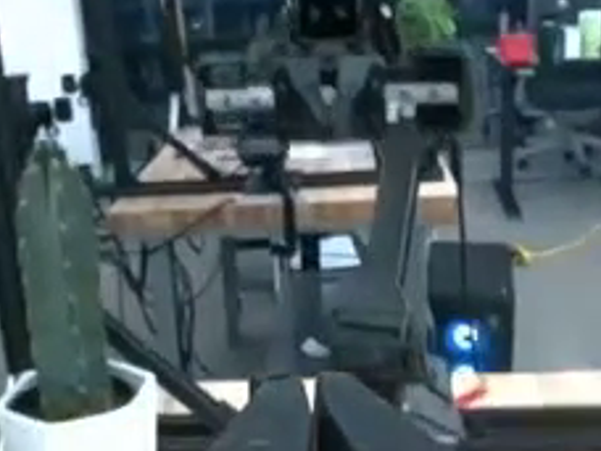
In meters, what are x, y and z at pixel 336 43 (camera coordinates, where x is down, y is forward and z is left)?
(-0.123, 0.595, -0.023)

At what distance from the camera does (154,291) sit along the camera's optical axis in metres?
2.250

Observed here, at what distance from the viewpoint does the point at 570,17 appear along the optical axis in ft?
14.685

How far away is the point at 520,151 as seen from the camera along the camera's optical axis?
571.0cm

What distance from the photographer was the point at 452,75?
59.7 centimetres

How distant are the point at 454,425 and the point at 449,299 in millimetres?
1425

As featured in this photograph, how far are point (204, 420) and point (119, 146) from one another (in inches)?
60.39

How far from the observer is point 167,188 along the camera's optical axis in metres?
2.043

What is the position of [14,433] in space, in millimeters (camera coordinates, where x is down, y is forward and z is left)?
(179, 717, 247)

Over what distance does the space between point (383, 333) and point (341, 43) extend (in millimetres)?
336

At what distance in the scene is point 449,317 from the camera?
7.591ft

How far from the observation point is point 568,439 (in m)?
0.882

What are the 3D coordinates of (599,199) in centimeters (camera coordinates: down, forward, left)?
(-14.1, 491.7, -165.3)

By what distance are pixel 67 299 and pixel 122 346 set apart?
6.80 inches

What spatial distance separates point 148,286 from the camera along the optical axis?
2.251 m

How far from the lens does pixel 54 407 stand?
2.396ft

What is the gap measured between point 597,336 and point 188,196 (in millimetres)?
1887

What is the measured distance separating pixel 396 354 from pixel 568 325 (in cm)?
264.5
